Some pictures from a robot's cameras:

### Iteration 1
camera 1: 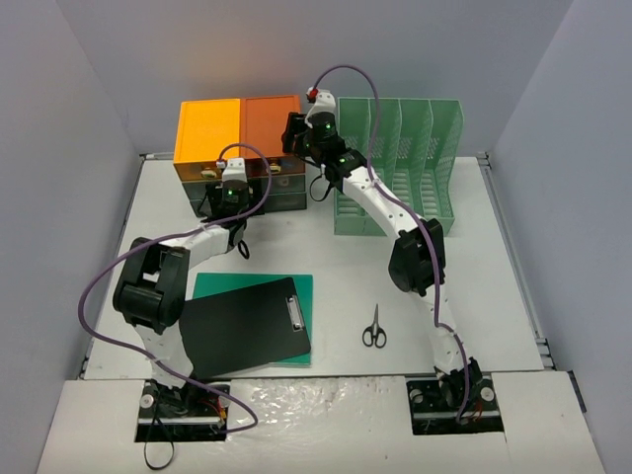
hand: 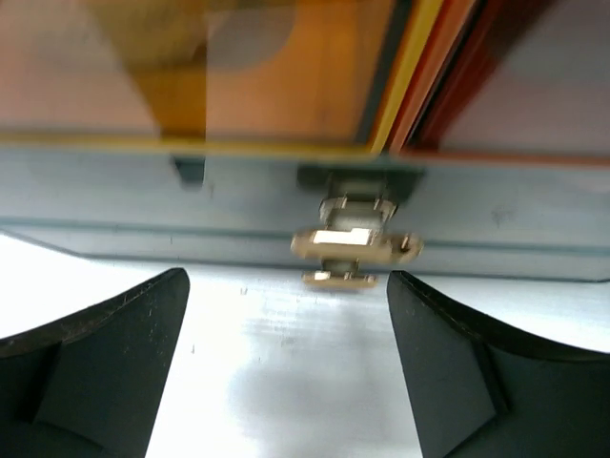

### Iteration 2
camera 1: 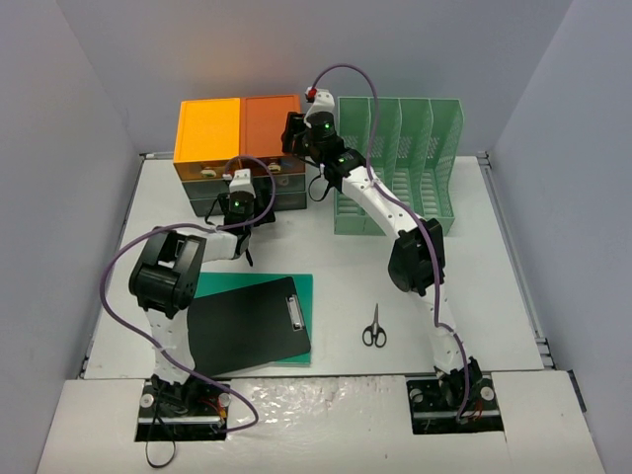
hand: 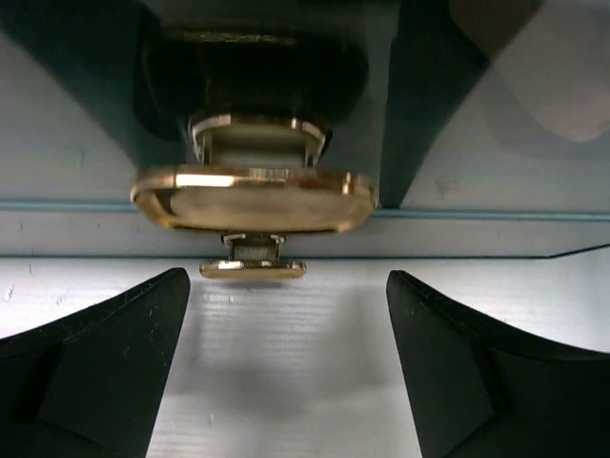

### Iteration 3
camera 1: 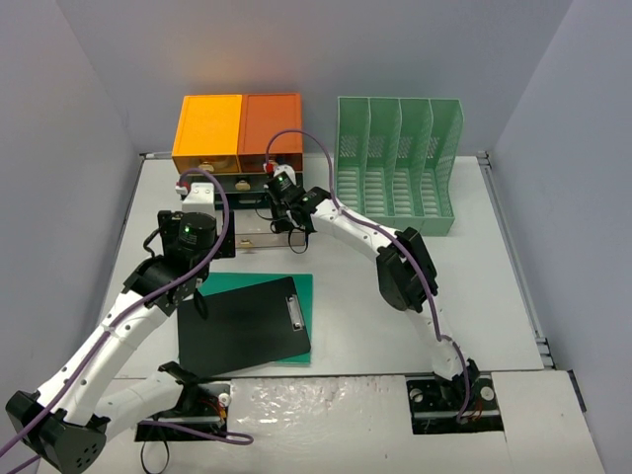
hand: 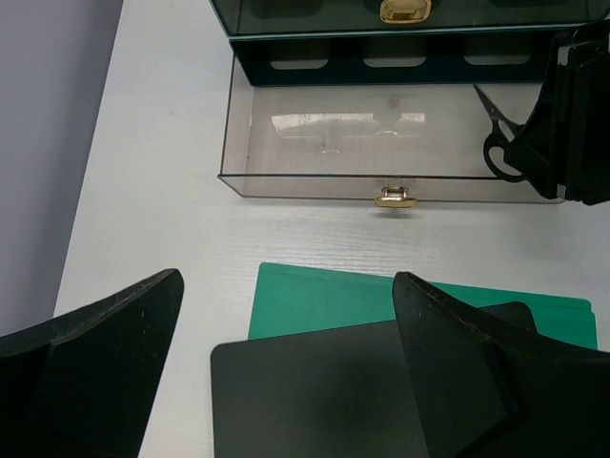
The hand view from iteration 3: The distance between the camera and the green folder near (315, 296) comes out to 38 centimetres.
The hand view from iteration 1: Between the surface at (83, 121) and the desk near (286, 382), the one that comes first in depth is the surface at (83, 121).
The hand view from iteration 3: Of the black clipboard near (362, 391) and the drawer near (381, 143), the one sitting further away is the drawer.
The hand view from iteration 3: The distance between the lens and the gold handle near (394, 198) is 34 centimetres.
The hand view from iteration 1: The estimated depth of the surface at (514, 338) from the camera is 8 centimetres.
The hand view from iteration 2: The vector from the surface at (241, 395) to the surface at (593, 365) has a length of 15 centimetres.
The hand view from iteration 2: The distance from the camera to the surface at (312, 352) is 18 centimetres.
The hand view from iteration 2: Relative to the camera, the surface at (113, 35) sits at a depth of 6 centimetres.
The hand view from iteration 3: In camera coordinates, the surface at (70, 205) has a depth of 46 centimetres.
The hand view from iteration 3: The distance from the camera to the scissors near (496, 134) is 33 centimetres.
